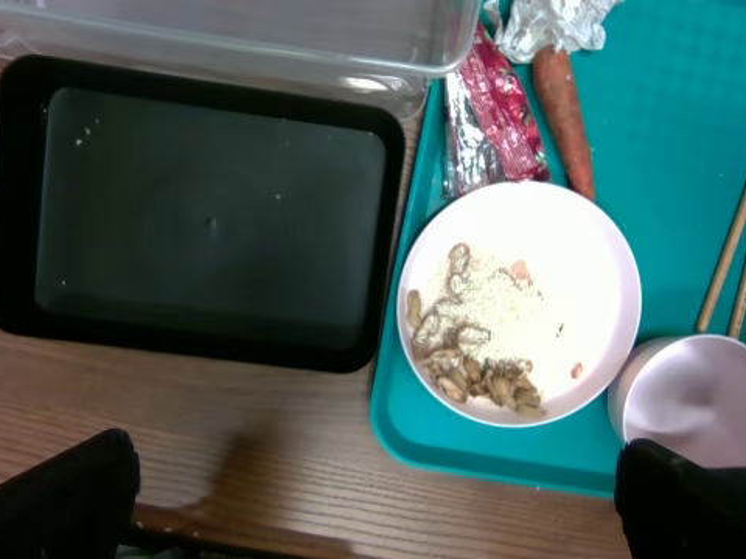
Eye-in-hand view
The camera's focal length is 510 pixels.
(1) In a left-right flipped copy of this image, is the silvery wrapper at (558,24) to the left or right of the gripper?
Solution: Left
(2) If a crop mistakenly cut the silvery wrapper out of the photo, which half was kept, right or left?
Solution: Left
